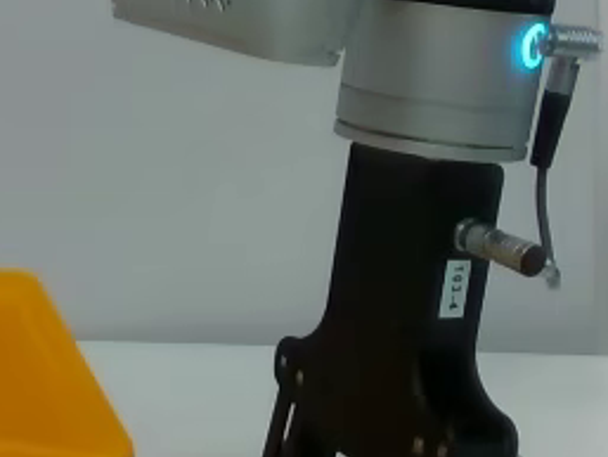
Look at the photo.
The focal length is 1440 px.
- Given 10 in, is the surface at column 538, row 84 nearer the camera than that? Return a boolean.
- false
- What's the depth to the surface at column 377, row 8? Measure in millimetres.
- 396 mm
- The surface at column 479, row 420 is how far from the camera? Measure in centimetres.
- 42.1 cm
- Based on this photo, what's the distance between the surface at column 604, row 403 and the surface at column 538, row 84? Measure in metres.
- 0.340 m
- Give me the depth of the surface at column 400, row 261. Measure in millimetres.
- 419 mm
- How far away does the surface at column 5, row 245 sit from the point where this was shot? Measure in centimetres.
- 84.9 cm
